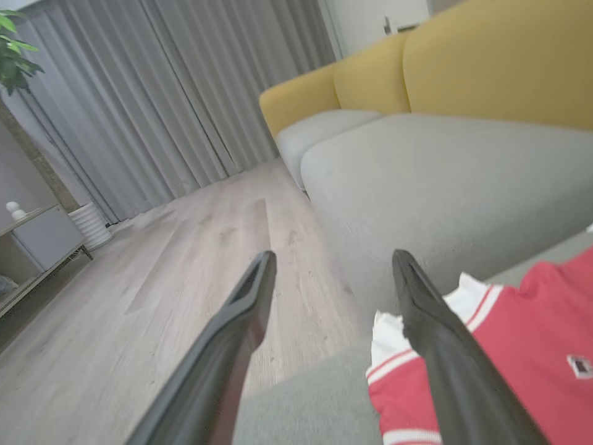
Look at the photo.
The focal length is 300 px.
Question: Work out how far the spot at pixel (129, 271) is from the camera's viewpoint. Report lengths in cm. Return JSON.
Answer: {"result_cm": 196.2}

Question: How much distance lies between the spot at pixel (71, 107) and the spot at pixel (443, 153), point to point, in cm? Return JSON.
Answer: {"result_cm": 368.4}

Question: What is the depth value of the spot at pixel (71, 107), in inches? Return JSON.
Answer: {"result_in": 124.9}

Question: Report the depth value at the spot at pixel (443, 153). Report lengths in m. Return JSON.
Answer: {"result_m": 0.674}

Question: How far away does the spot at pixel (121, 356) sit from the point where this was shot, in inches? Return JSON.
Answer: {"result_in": 45.4}

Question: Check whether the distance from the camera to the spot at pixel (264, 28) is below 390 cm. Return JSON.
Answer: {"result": true}

